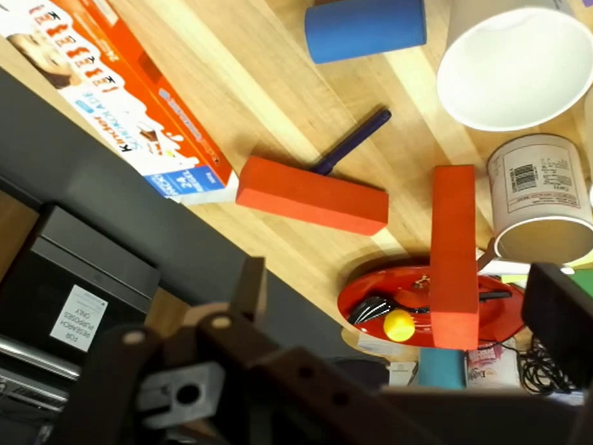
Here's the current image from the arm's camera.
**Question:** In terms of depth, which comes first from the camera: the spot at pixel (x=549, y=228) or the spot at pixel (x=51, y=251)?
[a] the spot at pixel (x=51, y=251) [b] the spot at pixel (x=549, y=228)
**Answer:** [b]

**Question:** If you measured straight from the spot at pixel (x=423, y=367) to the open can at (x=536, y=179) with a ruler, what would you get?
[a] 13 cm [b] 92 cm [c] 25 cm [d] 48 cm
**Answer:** [d]

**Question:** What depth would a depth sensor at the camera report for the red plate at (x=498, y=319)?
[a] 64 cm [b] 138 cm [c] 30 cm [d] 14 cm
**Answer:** [a]

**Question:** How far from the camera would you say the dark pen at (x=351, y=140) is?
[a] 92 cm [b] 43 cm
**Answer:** [b]

